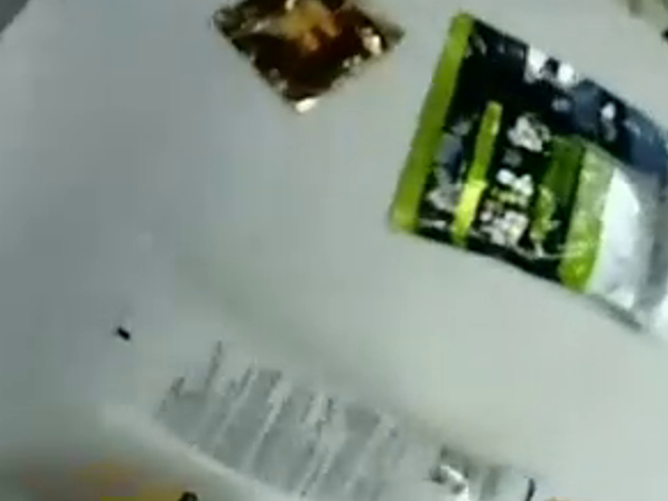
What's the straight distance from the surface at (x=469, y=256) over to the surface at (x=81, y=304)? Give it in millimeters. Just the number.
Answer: 149
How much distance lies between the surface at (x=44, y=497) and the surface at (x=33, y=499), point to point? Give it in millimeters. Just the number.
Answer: 6
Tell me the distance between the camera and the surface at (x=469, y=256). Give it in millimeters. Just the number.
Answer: 188
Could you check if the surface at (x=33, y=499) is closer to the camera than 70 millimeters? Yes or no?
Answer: no
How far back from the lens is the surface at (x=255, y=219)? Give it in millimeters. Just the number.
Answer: 176
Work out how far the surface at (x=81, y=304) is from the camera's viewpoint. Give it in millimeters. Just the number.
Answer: 159
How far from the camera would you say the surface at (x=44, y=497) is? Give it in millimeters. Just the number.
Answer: 142
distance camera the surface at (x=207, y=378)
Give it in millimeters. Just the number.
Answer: 163
